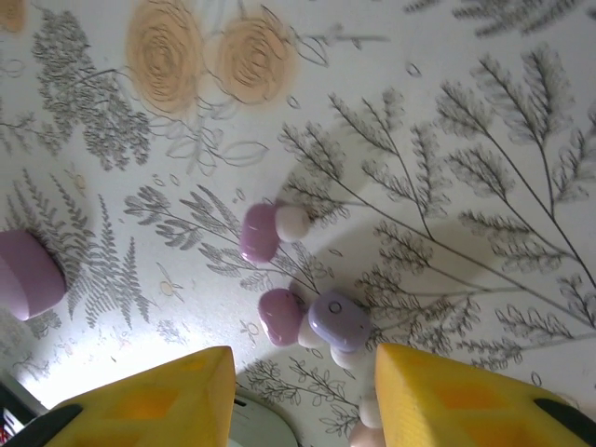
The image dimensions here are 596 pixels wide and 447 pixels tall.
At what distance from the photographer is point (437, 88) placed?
0.09 m

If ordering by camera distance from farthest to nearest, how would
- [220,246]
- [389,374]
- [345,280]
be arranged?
[220,246]
[345,280]
[389,374]

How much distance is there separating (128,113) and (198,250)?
6.6 centimetres

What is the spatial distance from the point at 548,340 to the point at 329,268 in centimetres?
6.7

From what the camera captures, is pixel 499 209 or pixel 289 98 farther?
pixel 289 98

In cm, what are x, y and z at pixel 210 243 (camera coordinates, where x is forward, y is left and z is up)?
(15.3, 3.8, -0.9)

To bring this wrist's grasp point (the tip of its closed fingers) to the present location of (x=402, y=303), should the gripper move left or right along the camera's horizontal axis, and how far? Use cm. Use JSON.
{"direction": "right", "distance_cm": 3.2}

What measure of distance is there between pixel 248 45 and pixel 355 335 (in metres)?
0.10

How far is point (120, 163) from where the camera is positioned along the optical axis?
0.17m

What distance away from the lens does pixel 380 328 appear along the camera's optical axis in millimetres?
124

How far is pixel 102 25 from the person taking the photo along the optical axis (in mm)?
147

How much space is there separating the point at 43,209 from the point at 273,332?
176mm

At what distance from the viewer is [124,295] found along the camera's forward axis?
201 mm

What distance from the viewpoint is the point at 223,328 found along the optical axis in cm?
16.6

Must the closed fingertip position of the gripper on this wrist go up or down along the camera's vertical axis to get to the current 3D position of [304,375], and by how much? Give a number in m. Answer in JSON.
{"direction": "down", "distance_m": 0.027}

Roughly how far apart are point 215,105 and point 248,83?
0.66 inches

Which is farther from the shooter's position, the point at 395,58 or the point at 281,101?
the point at 281,101

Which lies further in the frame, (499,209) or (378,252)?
(378,252)

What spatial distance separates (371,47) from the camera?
99 millimetres

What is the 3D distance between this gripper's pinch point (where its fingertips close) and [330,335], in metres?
0.03

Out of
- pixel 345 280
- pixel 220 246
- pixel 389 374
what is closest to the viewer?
pixel 389 374

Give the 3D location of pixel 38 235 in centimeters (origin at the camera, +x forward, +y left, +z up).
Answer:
(23.1, 16.8, -0.8)

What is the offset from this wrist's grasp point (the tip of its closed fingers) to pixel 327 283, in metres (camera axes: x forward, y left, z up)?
(0.036, -0.008, 0.014)

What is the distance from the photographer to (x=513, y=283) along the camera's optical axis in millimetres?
99

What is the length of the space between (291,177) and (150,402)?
78 millimetres

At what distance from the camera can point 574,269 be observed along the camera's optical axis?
9.1 cm

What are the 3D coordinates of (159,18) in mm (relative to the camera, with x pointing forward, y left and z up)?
(132, 52, 75)
